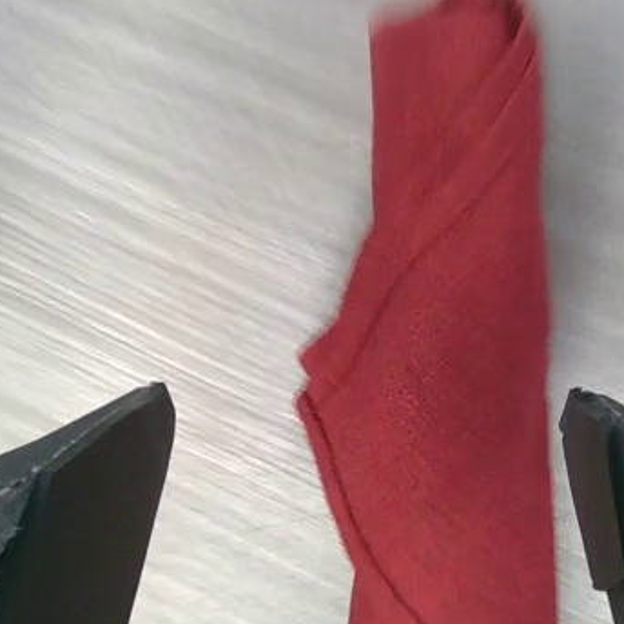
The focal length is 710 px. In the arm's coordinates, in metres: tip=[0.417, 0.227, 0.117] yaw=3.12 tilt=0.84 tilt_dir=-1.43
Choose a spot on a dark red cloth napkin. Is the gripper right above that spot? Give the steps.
Dark red cloth napkin: pixel (421, 407)
Spot straight below the gripper: (413, 375)
Gap right in the image ≈ 0.003 m
Gap up in the image ≈ -0.010 m
Image right, in the arm's axes = (cos(yaw), sin(yaw)) = (cos(3.12), sin(3.12)) = (-1.000, 0.022)
Image up, in the arm's axes = (-sin(yaw), cos(yaw)) = (-0.022, -1.000)
Move = gap right · image right + gap up · image up = 0.003 · (-1.000, 0.022) + (-0.010) · (-0.022, -1.000) = (-0.003, 0.010) m
Target = tip + move = (0.417, 0.227) + (-0.003, 0.010) = (0.414, 0.237) m
Distance to move = √((-0.003)² + 0.010²) = 0.010 m
Lined up (within 0.02 m)? 0.010 < 0.02, so yes
